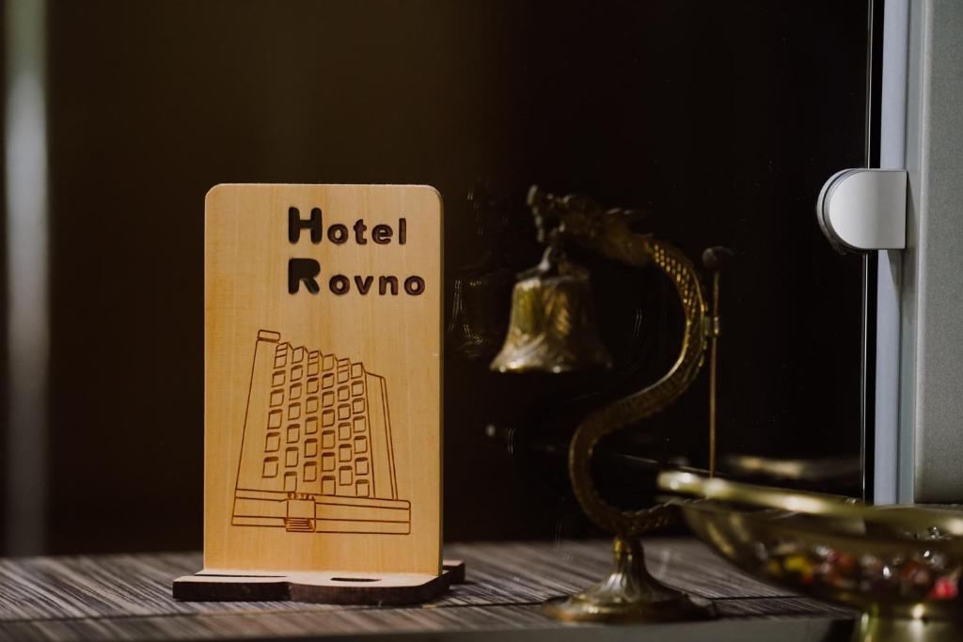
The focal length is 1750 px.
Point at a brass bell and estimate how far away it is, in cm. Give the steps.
Location: (552, 323)
Edge pixels: (543, 370), (564, 262)
Size in the image = √((564 - 543)² + (370 - 262)²) = 110 px
Physical size ≈ 4.8 cm
Distance from the camera = focal length · physical size / size in the image = 1750 · 4.8 / 110 = 76.4 cm
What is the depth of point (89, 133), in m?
0.791
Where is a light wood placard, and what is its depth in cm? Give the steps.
Location: (323, 378)
Edge pixels: (323, 185), (323, 569)
Size in the image = 569 - 185 = 384 px
Physical size ≈ 16.2 cm
Distance from the camera = focal length · physical size / size in the image = 1750 · 16.2 / 384 = 73.8 cm
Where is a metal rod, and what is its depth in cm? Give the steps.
Location: (713, 372)
Edge pixels: (711, 475), (717, 271)
Size in the image = √((717 - 711)² + (475 - 271)²) = 204 px
Physical size ≈ 9.4 cm
Distance from the camera = focal length · physical size / size in the image = 1750 · 9.4 / 204 = 80.6 cm
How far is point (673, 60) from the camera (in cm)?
81.0
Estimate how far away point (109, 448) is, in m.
0.793
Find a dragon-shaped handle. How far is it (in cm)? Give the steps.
Location: (664, 389)
Edge pixels: (620, 210), (638, 533)
Size in the image = √((638 - 620)² + (533 - 210)²) = 324 px
Physical size ≈ 13.8 cm
Distance from the camera = focal length · physical size / size in the image = 1750 · 13.8 / 324 = 74.5 cm
